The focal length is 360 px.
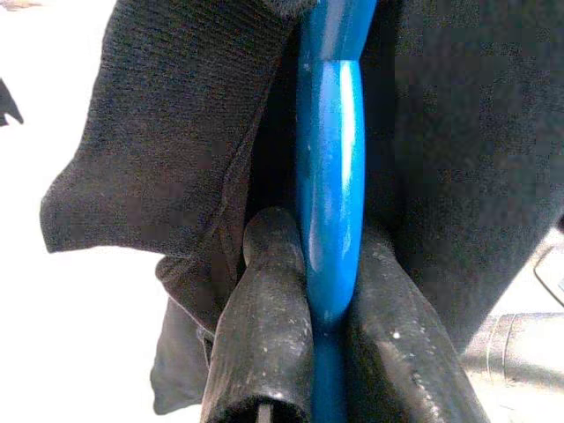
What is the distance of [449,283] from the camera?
8.5 cm

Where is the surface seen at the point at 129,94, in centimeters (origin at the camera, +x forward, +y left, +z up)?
(7.0, 3.1, 2.3)

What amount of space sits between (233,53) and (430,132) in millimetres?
44

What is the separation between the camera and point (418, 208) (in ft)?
0.272

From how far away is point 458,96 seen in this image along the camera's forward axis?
0.072 metres

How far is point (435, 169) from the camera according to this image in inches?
3.06

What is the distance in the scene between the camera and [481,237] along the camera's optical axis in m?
0.077

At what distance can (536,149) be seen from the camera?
2.64 inches

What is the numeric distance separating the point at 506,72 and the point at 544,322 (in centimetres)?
27.4

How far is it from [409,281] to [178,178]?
5.4 centimetres

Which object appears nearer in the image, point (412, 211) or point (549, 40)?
point (549, 40)

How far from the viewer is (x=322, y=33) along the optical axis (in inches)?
2.23

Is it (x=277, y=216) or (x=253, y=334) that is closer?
(x=253, y=334)

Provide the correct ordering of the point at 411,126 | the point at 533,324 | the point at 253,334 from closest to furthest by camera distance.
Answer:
the point at 253,334, the point at 411,126, the point at 533,324

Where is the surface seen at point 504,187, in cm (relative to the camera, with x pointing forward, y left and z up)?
(7.1, -4.4, 0.5)

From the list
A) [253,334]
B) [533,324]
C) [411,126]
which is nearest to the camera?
[253,334]

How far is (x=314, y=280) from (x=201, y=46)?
4.7 cm

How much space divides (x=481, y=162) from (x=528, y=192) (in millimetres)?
11

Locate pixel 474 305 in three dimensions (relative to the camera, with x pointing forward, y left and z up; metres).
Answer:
(0.087, -0.047, -0.023)

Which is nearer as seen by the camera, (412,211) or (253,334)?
(253,334)

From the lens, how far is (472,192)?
2.93 inches

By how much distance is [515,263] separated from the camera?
0.259ft

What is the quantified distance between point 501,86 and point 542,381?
0.932ft
